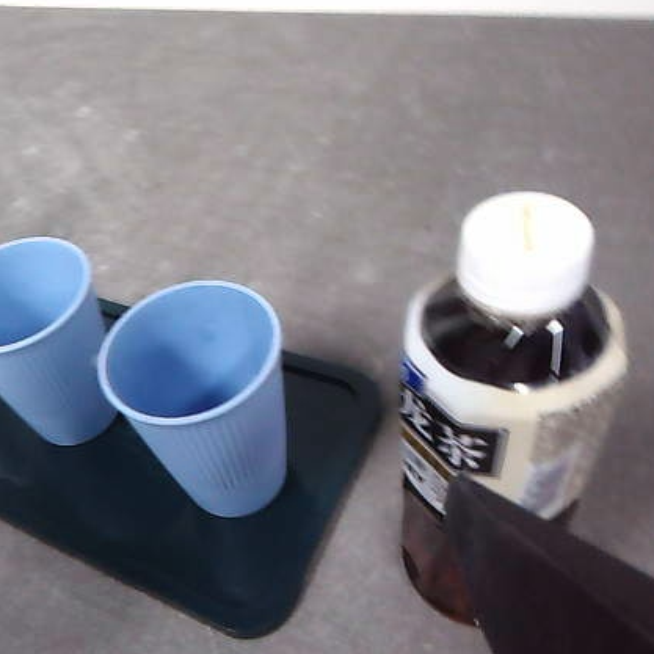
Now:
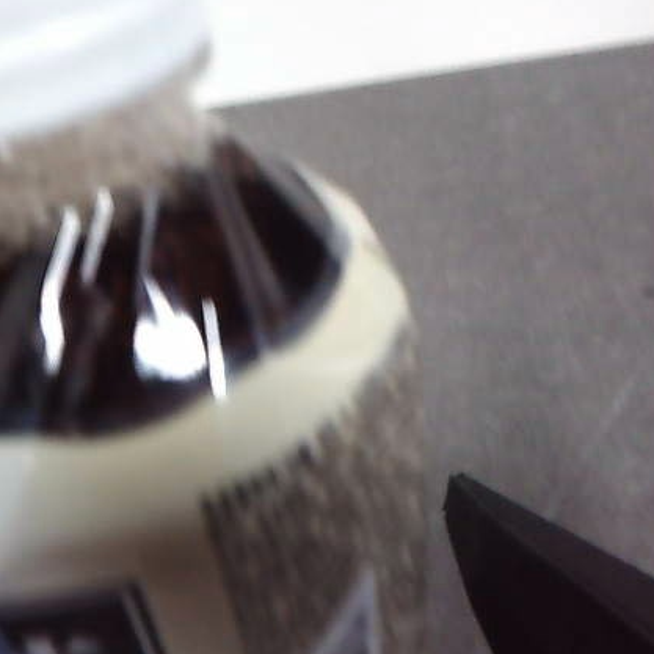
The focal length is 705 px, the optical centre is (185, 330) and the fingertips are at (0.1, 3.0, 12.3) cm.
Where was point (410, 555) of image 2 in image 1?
[595, 440]
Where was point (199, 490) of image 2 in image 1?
[538, 411]
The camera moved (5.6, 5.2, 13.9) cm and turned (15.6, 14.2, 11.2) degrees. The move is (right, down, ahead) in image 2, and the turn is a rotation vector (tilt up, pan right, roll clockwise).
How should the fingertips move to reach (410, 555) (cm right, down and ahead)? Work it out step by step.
In image 1: (595, 440)
Lens distortion: too large to triangulate
Depth ≈ 12.2 cm
Right of the camera = (x - centre x) * depth / focal length = (410 - 185) * 12.2 / 705 = 3.9 cm
Down from the camera = (y - centre y) * depth / focal length = (555 - 330) * 12.2 / 705 = 3.9 cm
Offset = (right, down, depth) - fingertips = (3.9, 3.9, 12.2) - (0.1, 3.0, 12.3) = (3.8, 0.9, -0.1) cm
If I closed now, would that point be between the fingertips? maybe
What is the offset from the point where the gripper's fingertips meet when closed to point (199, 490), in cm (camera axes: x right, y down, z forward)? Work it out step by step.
In image 1: (538, 411)
Lens distortion: small
Corrected for the turn = (538, 411) rotated by (-15.6, -14.2, -11.2) degrees = (380, 546)
Parallax in x = 380 - 199 = 181 px
Pixels from centre = 380 - 185 = 195 px
Depth = (focal length * move right - pixels from centre * move ahead) / parallax = (705 * 5.6 - 195 * 13.9) / 181 = (3948 - 2710.5) / 181 = 1237.5 / 181 = 6.8 cm
Right of the camera = (x - centre x) * depth / focal length = (199 - 185) * 6.8 / 705 = 0.1 cm
Down from the camera = (y - centre y) * depth / focal length = (490 - 330) * 6.8 / 705 = 1.5 cm
Offset = (right, down, depth) - fingertips = (0.1, 1.5, 6.8) - (0.1, 3.0, 12.3) = (0.0, -1.5, -5.5) cm
If I closed now, would that point be between the fingertips? no
